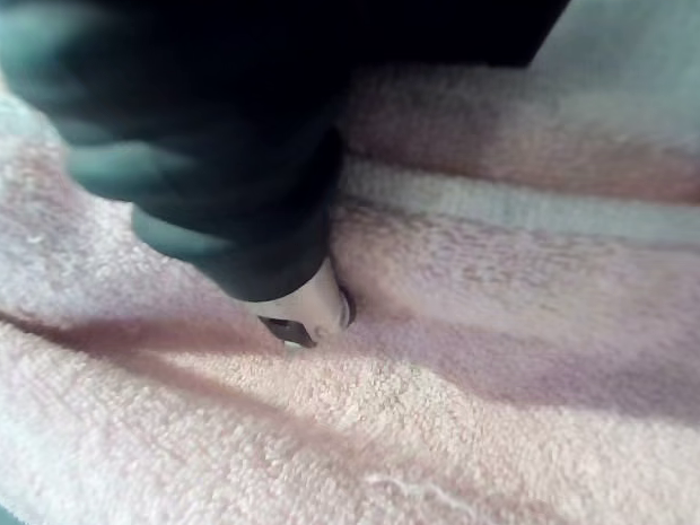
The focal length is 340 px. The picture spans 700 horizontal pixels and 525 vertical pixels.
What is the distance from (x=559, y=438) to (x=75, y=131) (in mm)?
144

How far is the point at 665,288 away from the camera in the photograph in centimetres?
11.4

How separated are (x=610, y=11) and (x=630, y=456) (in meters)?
0.138

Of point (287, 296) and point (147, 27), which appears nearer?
point (147, 27)

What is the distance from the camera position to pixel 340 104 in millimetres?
63

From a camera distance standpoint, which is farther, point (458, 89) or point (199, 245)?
point (458, 89)

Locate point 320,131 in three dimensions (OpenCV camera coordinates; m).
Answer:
(-0.005, -0.023, 0.061)

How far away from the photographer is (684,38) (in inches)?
4.01

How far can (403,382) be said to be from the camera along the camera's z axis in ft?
0.380

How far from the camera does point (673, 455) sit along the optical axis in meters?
0.104

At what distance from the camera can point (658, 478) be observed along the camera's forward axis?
0.102 metres

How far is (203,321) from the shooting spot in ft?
0.351

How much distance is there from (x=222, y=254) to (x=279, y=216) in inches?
0.54

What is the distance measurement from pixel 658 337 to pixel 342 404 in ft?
0.350

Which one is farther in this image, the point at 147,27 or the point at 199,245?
the point at 199,245

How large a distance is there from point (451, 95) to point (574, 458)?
0.117m

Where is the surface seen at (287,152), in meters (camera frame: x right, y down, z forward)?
(-0.011, -0.018, 0.057)

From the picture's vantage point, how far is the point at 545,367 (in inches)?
4.54

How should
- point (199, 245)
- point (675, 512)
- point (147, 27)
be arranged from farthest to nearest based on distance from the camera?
point (675, 512) > point (199, 245) > point (147, 27)

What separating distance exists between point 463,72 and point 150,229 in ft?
0.293

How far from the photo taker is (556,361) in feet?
0.377

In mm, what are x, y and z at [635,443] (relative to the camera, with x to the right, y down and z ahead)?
(90, 57, 108)

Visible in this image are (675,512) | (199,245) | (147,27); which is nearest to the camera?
(147,27)
